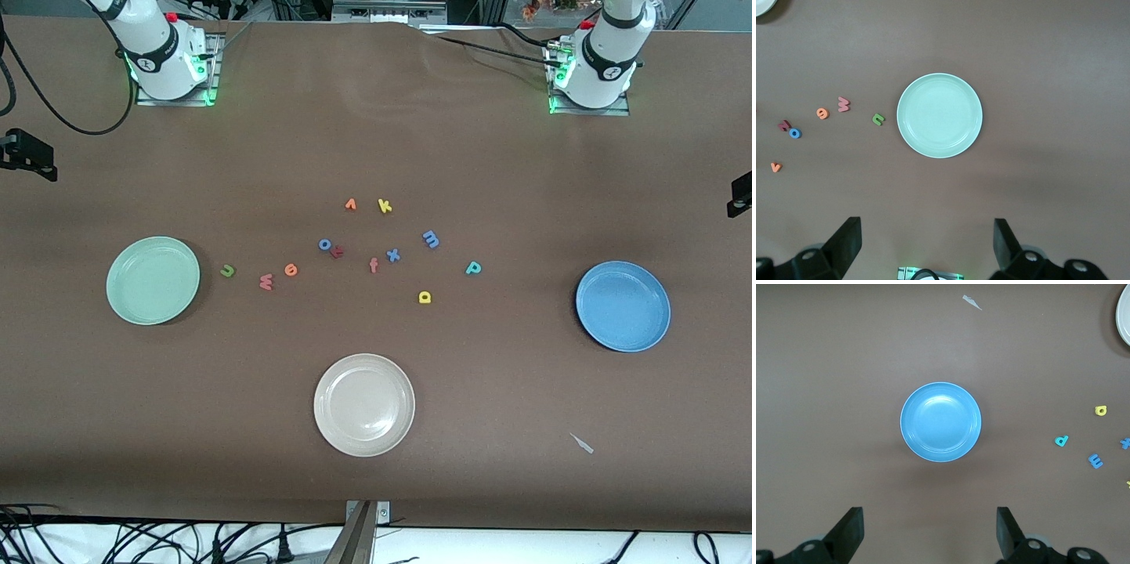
> How far is the blue plate at (940, 421) from where the picture was taken? Tell me briefly.
Its depth is about 56.9 cm.
> From the camera's viewpoint, is the spot at (787, 441) closer in than the spot at (1000, 533)? Answer yes or no.
no
> What's the depth of the spot at (896, 313) in this frame? Tell me briefly.
The camera is 53.3 cm from the spot at (896, 313).
